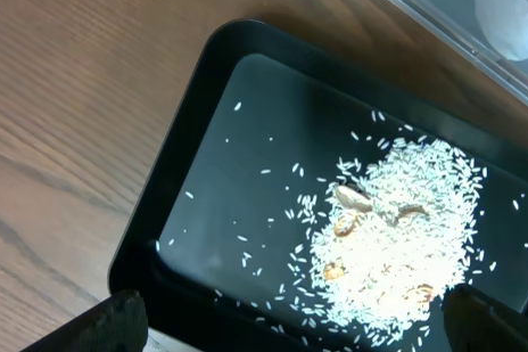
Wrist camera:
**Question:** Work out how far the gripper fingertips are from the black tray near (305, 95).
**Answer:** About 17.0 cm.

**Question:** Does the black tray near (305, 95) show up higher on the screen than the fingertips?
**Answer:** Yes.

